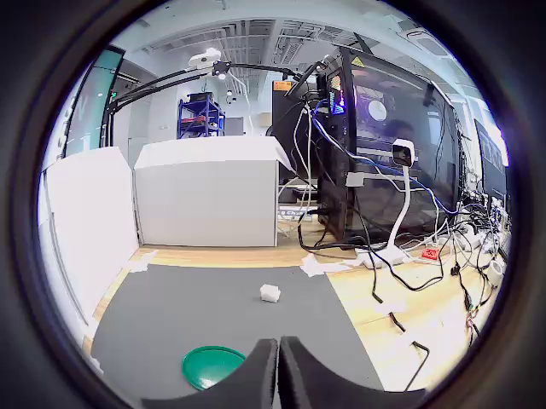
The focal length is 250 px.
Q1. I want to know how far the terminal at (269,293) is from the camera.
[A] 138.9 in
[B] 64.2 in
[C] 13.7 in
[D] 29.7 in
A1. [C] 13.7 in

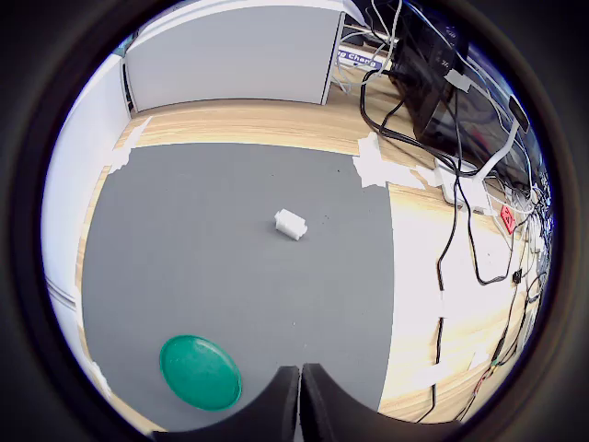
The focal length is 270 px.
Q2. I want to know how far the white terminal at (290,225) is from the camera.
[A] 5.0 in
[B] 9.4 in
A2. [B] 9.4 in

